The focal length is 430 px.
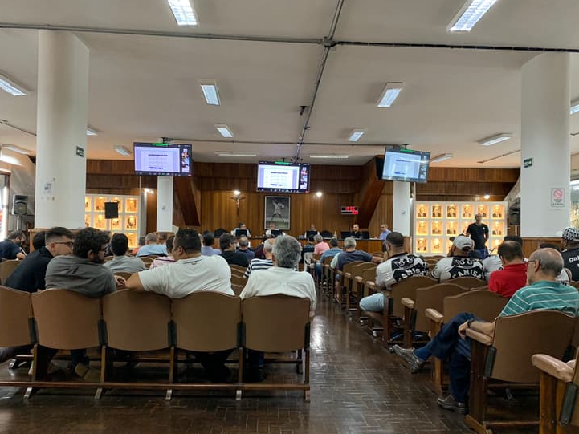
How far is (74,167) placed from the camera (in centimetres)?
598

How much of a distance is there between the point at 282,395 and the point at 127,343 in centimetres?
129

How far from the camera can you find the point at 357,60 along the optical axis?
6806mm

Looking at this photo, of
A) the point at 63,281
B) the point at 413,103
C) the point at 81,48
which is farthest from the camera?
the point at 413,103

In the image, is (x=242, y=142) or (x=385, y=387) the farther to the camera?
(x=242, y=142)

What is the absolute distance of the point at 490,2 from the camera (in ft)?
15.8

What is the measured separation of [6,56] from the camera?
22.3 ft

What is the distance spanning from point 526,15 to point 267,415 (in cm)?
541

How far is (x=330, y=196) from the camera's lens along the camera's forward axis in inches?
738

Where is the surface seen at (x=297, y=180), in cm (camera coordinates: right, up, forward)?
(25, 115, 1343)

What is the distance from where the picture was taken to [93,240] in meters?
3.39

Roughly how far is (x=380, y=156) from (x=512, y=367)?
1277 cm

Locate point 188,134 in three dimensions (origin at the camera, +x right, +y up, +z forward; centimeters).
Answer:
(-289, 236, 1232)

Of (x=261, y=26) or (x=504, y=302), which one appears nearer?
(x=504, y=302)

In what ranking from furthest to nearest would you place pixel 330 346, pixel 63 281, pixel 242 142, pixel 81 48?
1. pixel 242 142
2. pixel 81 48
3. pixel 330 346
4. pixel 63 281

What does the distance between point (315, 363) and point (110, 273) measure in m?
2.17

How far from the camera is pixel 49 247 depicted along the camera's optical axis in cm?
384

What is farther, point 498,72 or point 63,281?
point 498,72

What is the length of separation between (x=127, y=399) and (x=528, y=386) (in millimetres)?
3198

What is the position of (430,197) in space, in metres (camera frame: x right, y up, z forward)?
(5.82, 0.79, 17.76)

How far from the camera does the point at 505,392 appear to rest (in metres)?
3.48

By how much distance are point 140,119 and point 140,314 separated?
8.36m

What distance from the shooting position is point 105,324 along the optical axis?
331cm
